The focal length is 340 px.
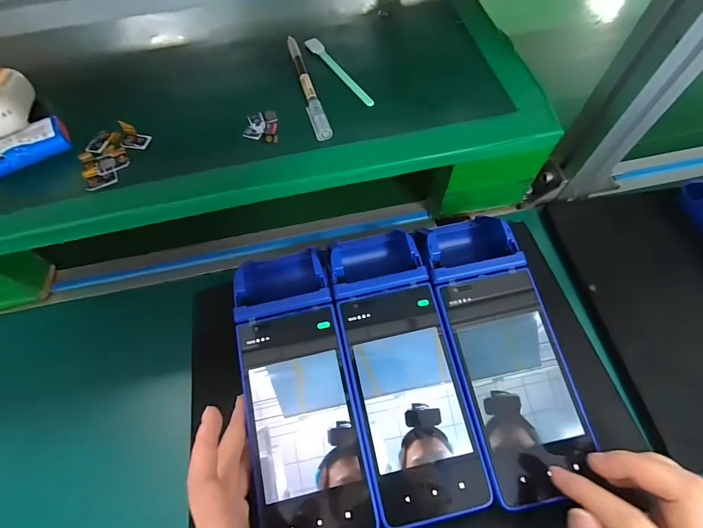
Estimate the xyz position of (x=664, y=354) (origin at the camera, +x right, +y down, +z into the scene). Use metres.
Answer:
(0.265, 0.077, 0.288)

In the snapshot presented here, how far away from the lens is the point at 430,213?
1.231 ft

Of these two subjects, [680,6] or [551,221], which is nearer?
[680,6]

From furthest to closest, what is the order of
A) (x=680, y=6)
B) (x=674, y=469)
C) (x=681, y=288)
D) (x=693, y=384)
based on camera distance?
(x=681, y=288) > (x=693, y=384) > (x=680, y=6) > (x=674, y=469)

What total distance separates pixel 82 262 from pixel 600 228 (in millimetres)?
556

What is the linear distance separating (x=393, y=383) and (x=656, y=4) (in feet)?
1.039

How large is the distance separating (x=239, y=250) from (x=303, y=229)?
83 mm

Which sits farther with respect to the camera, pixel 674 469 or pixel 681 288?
pixel 681 288

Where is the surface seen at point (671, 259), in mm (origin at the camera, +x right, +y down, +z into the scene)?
(301, -4, 320)

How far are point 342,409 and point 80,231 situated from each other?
0.272 meters

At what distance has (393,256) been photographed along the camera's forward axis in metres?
0.313

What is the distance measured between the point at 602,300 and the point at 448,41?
295mm

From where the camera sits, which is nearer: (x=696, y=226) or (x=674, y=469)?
(x=674, y=469)

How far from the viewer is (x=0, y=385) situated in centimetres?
33.3

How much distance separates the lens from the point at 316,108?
0.991 feet

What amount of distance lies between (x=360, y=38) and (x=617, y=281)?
1.200 feet

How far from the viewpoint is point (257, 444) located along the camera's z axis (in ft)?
0.806

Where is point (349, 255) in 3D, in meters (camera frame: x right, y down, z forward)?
(-0.002, -0.008, 0.317)

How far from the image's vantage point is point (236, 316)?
272 mm

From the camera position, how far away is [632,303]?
1.010 feet

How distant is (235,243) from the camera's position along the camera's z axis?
1.270 ft

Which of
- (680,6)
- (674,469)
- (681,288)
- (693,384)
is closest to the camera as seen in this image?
(674,469)

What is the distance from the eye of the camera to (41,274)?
1.146ft
